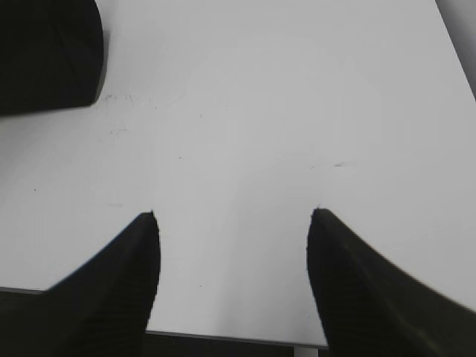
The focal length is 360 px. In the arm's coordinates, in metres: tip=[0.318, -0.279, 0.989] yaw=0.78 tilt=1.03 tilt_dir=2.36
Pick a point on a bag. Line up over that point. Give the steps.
Bag: pixel (44, 52)
Spot straight below the gripper: (238, 344)
Error right in the picture: about -0.197 m
Error up in the picture: about 0.273 m
Picture right, in the arm's axes = (cos(yaw), sin(yaw)) = (cos(0.78), sin(0.78)) = (0.711, 0.703)
Picture up, in the arm's axes = (-sin(yaw), cos(yaw)) = (-0.703, 0.711)
Move = error right * picture right + error up * picture up = -0.197 * (0.711, 0.703) + 0.273 * (-0.703, 0.711) = (-0.332, 0.056) m
Goal = tip + move = (0.318, -0.279) + (-0.332, 0.056) = (-0.014, -0.223) m
Distance to move = sqrt((-0.332)^2 + 0.056^2) = 0.337 m
Already lined up (within 0.02 m)? 0.337 >= 0.02, so no
